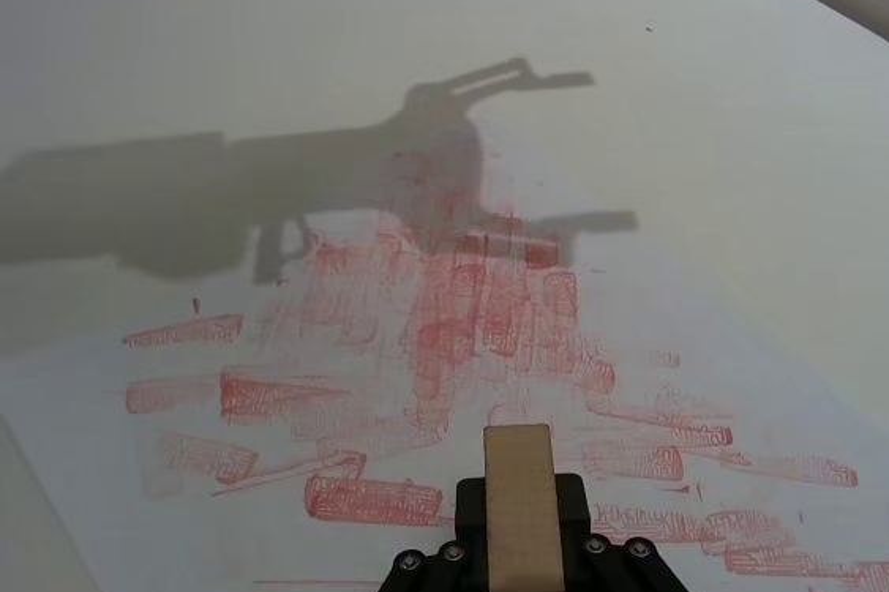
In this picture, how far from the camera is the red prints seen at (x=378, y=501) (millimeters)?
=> about 186 millimeters
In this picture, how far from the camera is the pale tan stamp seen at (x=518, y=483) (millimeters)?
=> about 152 millimeters
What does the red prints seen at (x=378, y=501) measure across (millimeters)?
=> about 13 millimeters
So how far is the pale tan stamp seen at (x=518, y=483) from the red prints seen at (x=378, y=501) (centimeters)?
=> about 6 centimeters
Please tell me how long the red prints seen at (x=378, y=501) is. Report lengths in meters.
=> about 0.04 meters
